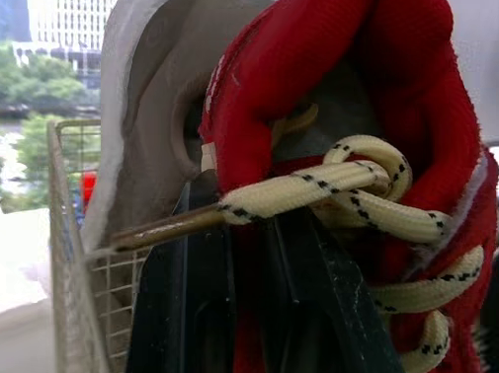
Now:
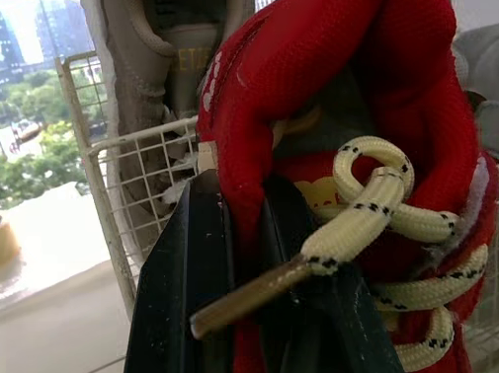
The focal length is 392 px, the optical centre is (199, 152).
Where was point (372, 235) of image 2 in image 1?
on the gripper
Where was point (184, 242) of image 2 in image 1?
on the gripper
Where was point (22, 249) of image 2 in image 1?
out of view
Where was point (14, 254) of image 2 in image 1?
out of view
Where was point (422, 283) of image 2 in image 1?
on the gripper
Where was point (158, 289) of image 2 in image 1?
on the gripper
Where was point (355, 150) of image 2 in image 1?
on the gripper
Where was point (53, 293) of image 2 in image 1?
out of view
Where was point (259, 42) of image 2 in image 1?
on the gripper
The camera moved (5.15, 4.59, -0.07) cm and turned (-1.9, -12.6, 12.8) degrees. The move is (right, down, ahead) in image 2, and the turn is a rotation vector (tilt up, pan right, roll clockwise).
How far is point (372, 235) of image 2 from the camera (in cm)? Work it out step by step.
Match in image 1: it moves with the camera, so can't triangulate
Estimated depth: about 6.2 cm
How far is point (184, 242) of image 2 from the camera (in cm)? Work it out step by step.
Match in image 1: it moves with the camera, so can't triangulate
Estimated depth: about 6.5 cm
